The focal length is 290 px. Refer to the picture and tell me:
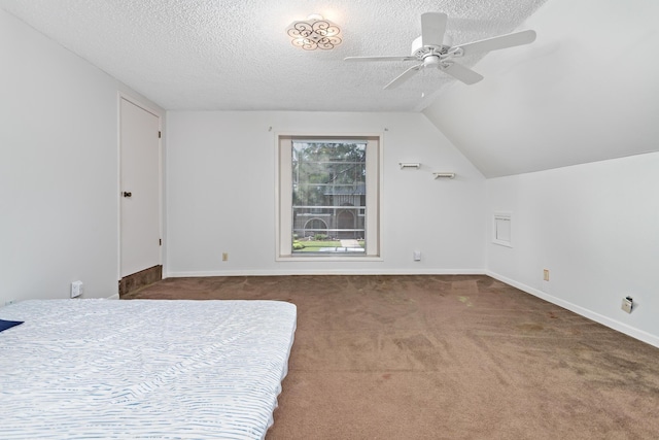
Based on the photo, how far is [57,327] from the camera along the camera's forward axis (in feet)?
4.89

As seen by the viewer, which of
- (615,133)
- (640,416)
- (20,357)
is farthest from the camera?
(615,133)

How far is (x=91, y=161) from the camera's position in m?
2.76

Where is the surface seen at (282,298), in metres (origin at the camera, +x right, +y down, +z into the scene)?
(-0.52, 0.87, 3.25)

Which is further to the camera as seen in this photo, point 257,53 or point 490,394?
point 257,53

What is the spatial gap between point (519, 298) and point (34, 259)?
4.50 m

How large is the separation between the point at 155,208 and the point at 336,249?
2608 mm

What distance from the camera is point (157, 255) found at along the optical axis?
3.93 metres

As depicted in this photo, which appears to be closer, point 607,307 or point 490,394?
point 490,394

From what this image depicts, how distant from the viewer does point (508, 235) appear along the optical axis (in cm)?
385

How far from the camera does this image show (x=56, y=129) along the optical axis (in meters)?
2.40

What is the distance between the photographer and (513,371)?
1.81 meters

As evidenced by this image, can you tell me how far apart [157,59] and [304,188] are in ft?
7.86

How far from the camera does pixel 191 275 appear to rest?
4.21m

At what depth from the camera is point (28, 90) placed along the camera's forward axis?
218 cm

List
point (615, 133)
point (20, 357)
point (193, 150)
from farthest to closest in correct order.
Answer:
point (193, 150), point (615, 133), point (20, 357)

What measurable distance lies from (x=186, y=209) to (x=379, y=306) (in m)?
3.03

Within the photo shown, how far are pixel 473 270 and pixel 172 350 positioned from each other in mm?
4190

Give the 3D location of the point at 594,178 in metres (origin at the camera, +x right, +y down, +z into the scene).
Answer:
(2.38, -0.37, 2.61)

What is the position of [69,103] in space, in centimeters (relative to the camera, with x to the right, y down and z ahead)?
(-227, -101, 254)

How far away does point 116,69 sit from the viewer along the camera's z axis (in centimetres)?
292

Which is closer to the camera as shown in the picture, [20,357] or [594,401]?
[20,357]

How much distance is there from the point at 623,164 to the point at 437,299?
1980 millimetres
